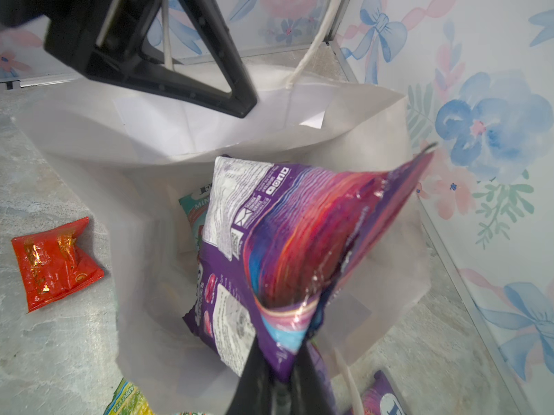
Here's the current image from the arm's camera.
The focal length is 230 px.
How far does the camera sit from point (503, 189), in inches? approx. 13.8 inches
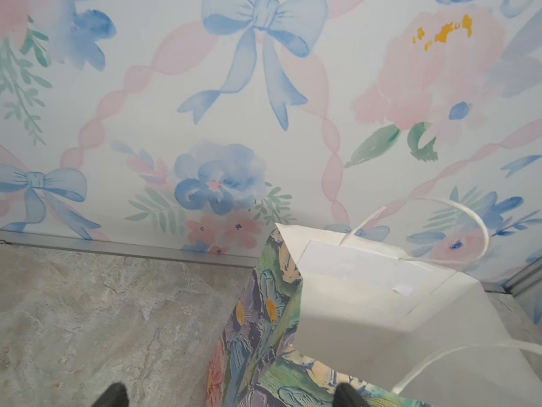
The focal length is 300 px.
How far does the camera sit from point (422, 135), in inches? approx. 20.1 inches
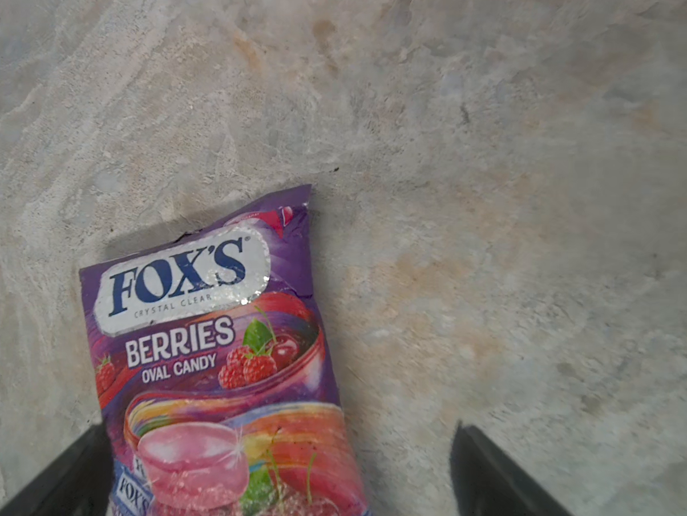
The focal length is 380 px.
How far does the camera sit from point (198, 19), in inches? approx. 7.9 inches
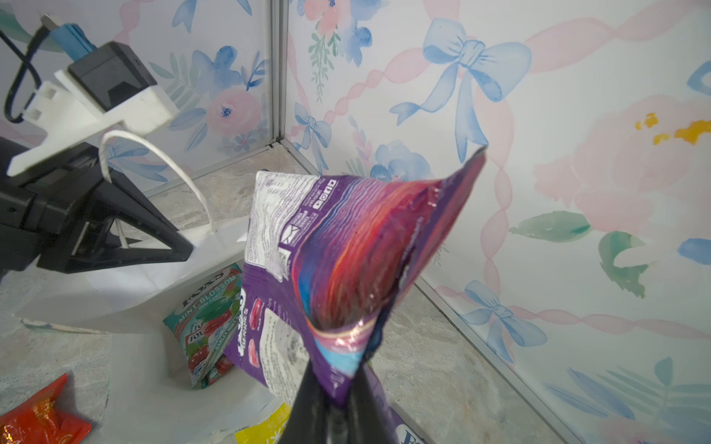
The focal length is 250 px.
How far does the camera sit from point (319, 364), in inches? approx. 2.9 inches
